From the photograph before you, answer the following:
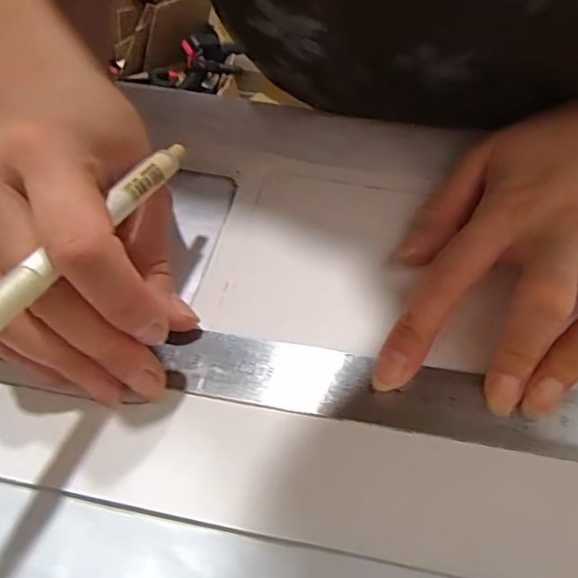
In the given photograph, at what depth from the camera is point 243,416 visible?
204 millimetres

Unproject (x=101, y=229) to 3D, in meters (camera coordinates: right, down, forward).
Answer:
(-0.056, -0.019, 0.176)

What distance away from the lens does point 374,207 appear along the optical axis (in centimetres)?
25.9

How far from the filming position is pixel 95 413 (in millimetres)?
213

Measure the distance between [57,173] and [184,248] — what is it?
80mm

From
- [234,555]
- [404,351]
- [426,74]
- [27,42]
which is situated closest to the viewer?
[234,555]

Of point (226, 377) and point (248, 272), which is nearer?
point (226, 377)

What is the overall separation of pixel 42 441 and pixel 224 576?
8.3 centimetres

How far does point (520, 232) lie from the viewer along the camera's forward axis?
199mm

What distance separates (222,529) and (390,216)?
0.150 m

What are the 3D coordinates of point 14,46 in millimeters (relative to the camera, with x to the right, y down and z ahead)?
(-125, -114, 269)

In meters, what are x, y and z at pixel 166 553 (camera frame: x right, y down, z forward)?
(-0.037, 0.084, 0.180)

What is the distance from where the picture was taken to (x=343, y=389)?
0.206 metres

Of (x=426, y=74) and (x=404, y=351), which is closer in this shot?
(x=404, y=351)

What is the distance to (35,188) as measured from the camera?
183 mm

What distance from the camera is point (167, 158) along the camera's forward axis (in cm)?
22.4

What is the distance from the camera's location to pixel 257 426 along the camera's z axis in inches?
7.90

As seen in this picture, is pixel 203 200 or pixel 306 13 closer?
pixel 306 13

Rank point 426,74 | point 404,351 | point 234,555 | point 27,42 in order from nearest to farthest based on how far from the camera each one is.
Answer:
point 234,555 < point 404,351 < point 426,74 < point 27,42

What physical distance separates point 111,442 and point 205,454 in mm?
34

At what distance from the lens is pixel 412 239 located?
0.231m

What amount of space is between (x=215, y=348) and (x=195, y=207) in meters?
0.078
